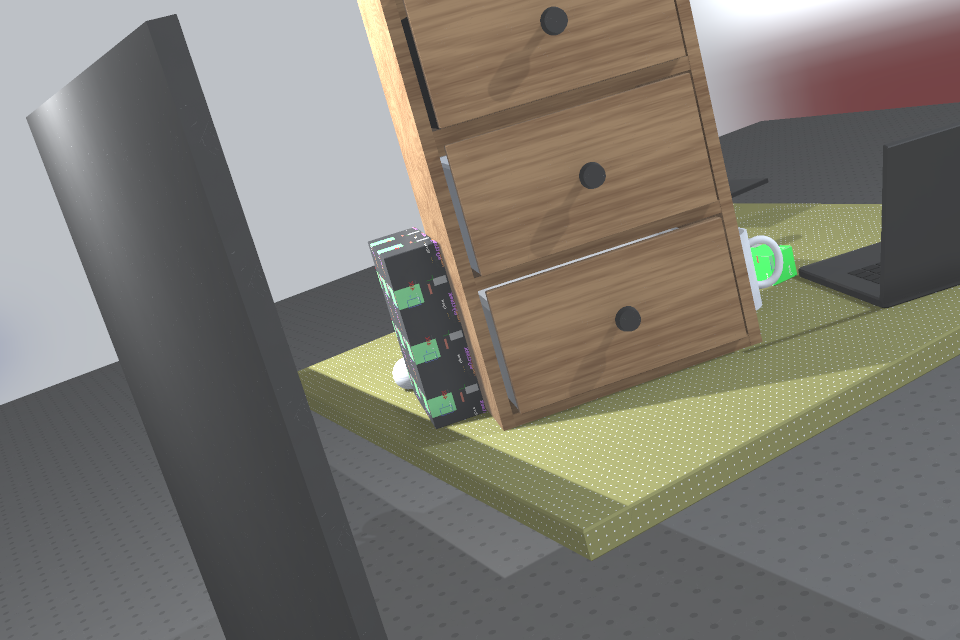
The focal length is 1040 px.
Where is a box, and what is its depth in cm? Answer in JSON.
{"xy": [427, 326], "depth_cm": 116.8}
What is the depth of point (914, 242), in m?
1.130
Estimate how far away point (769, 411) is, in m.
0.991
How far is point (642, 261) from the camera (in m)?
1.115
